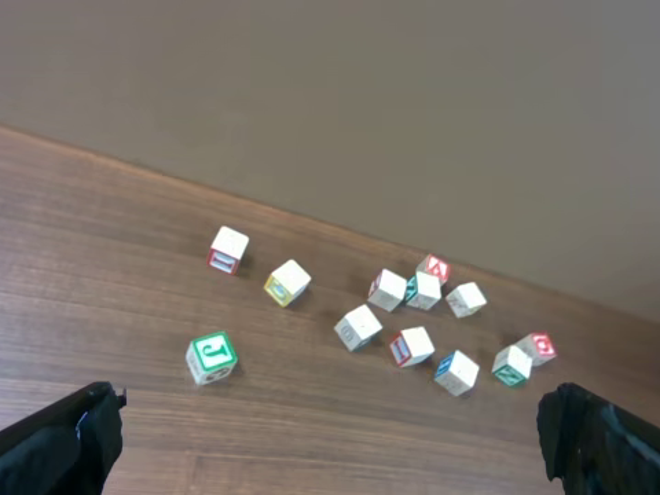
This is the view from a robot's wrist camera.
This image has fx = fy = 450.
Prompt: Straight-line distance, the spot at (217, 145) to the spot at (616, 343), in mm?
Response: approx 616 millimetres

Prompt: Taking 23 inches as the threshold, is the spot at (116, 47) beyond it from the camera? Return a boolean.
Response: False

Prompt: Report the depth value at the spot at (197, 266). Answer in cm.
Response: 44.2 centimetres, roughly.

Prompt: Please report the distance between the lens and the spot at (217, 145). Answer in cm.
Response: Approximately 46.7 centimetres.

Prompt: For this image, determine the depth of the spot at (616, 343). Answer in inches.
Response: 25.2 inches or so.

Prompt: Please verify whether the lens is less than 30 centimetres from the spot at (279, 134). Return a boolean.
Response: False

